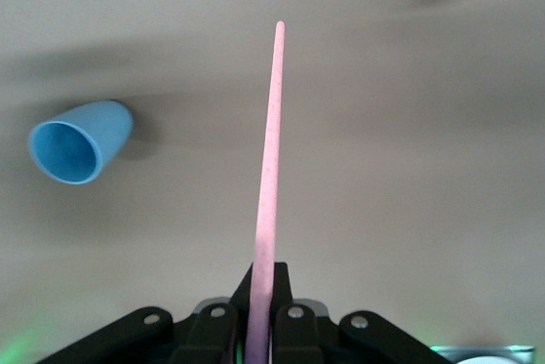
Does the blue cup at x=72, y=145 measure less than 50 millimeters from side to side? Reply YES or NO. NO
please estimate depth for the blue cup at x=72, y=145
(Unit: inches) Along the camera's viewing axis, the blue cup at x=72, y=145 is 18.3 inches out.
